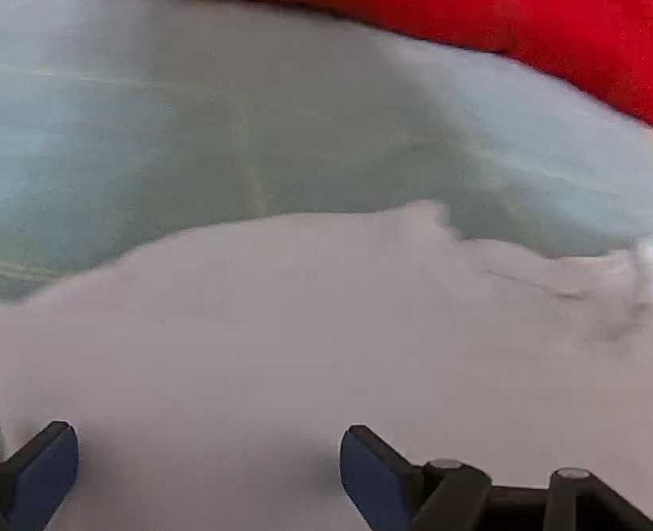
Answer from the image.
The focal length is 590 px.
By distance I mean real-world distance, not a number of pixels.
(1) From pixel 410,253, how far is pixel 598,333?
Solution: 106mm.
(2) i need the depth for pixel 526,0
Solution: 487mm.
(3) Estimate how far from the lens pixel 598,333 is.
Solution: 265mm.
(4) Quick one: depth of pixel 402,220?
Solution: 258mm.
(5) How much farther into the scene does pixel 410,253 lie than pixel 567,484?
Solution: 159mm.
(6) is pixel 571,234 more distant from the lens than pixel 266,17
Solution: No.
